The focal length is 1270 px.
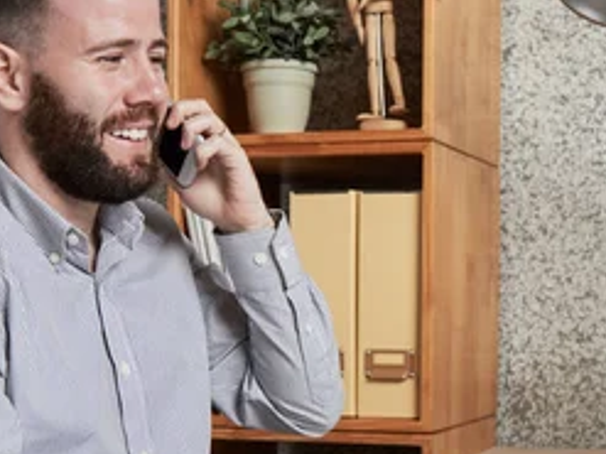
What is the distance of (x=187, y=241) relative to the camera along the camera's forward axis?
1.60m

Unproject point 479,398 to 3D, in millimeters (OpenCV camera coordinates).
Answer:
(260, 253, 1853)

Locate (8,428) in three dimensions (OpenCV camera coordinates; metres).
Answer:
(-0.26, 0.18, 1.13)

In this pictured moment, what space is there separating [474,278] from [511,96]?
0.30 m

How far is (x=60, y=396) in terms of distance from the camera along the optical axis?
1259 millimetres

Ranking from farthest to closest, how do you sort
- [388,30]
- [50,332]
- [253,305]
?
1. [388,30]
2. [253,305]
3. [50,332]

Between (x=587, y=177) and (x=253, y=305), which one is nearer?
(x=253, y=305)

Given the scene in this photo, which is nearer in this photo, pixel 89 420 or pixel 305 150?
pixel 89 420

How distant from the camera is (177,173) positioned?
1.51 m

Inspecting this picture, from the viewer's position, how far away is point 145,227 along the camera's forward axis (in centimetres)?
155

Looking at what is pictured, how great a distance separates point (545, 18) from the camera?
1.92 meters

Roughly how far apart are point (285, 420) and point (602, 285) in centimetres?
57

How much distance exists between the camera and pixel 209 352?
1610 millimetres

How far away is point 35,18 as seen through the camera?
1417 millimetres

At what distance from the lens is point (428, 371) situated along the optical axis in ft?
5.50

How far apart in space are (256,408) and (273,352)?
0.32 ft

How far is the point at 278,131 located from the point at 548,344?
0.52 meters

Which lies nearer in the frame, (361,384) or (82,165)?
(82,165)

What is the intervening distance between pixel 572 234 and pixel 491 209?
13 cm

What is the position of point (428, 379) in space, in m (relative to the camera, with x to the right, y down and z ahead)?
(0.17, 0.20, 1.68)

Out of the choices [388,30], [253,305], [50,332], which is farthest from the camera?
[388,30]

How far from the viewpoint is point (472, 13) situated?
5.98 ft

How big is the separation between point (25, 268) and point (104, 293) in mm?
108
